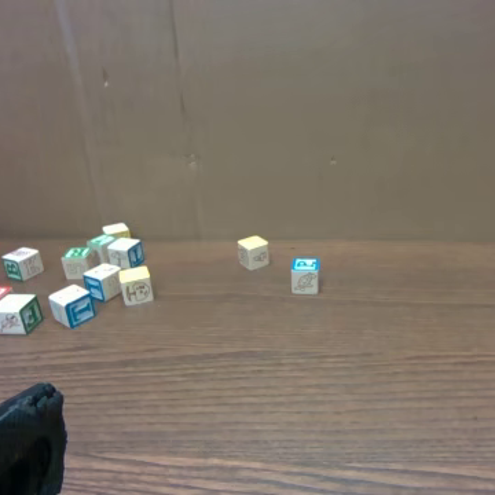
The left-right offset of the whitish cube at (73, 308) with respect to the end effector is 22.8 centimeters left.
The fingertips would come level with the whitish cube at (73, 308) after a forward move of 30.8 centimeters.
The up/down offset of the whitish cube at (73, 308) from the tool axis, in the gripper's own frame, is 17.3 centimeters down.
